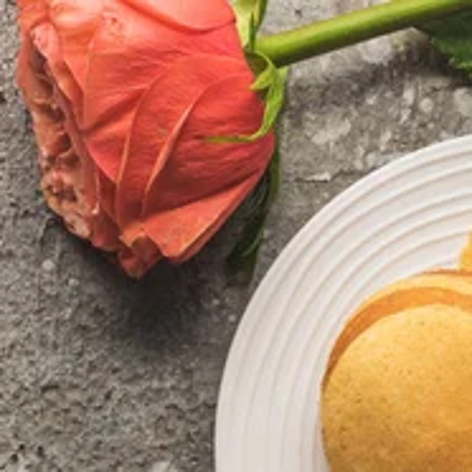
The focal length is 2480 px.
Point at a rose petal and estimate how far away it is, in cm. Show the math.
Position in the image: (189, 156)
Edge pixels: (156, 244), (229, 59)
Span in the image = √((229 − 156)² + (244 − 59)²) = 199 px
Actual span ≈ 4.8 cm
Distance from the camera = focal length × actual span / span in the image = 2480 × 4.8 / 199 = 59.8 cm
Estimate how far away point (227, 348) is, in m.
0.660
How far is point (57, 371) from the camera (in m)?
0.659
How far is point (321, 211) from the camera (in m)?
0.641
